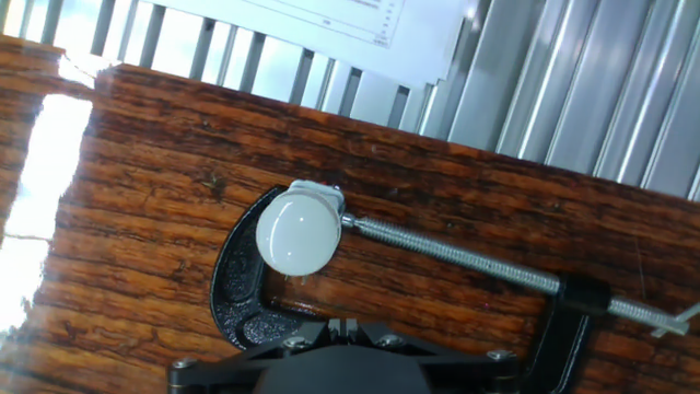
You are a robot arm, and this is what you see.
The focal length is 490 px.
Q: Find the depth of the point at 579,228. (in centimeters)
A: 39.1 cm
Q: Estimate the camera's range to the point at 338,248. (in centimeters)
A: 39.7 cm
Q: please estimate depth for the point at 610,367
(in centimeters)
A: 40.1 cm
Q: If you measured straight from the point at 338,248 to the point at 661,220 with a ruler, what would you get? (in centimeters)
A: 25.4 cm
